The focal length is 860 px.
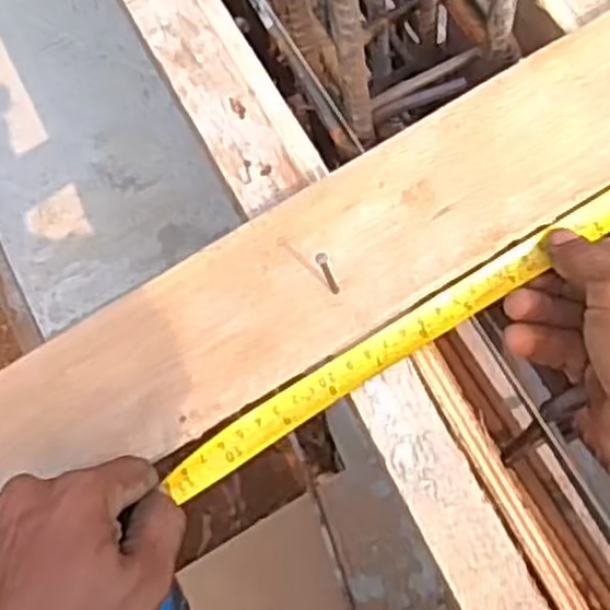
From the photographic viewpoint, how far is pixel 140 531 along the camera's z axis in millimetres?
361

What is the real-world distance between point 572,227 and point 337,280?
119 millimetres

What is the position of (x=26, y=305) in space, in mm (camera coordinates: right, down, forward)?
(-440, -3, 1396)

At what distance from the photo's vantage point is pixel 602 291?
36.6cm

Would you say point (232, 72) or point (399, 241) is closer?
point (399, 241)

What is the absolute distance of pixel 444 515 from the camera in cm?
40.0

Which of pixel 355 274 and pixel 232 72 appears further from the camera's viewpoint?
pixel 232 72

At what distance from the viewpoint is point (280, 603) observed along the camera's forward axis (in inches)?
51.27

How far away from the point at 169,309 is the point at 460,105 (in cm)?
17.6

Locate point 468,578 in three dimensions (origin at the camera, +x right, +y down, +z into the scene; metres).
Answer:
(0.072, 0.117, 0.393)

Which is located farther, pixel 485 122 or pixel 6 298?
pixel 6 298

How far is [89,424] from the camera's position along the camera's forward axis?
0.420 meters

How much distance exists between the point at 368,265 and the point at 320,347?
0.045 meters

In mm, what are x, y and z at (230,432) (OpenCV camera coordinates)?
(-35, 58, 418)

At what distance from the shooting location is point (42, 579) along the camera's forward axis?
1.068 ft

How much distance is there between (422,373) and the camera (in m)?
0.416

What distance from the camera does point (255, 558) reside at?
132.0 centimetres

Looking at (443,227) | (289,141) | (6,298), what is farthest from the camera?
(6,298)

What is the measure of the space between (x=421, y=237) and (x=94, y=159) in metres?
1.152

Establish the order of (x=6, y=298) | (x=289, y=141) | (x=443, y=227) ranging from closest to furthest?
(x=443, y=227), (x=289, y=141), (x=6, y=298)

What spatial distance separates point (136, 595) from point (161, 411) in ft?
0.297

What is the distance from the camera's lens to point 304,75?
477 mm

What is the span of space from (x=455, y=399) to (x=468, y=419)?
11mm
